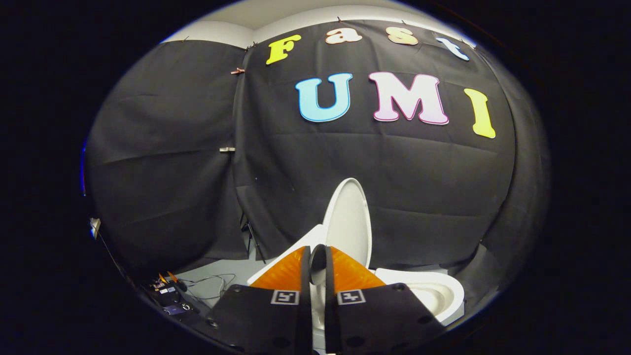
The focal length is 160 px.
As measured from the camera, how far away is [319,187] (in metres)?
0.84

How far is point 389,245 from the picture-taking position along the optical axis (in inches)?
30.22

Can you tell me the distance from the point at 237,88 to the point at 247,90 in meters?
0.09

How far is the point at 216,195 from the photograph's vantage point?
35.11 inches

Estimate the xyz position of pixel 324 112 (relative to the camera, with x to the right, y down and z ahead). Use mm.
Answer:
(23, -409, 732)

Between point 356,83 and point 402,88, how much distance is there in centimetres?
22.9

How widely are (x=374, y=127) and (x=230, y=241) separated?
125.4 cm

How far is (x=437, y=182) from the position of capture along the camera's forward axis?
1.980 feet

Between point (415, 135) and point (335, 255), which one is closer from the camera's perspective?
point (335, 255)

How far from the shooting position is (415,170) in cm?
63.5

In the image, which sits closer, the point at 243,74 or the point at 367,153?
the point at 367,153

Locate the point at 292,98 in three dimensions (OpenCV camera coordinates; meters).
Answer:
(-0.152, -0.542, 0.774)

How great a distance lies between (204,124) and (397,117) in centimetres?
103.5

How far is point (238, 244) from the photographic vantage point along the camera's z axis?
1027mm

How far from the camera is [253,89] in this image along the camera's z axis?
84.0 cm

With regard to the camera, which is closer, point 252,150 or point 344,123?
point 344,123

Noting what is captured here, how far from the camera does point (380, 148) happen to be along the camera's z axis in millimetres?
674
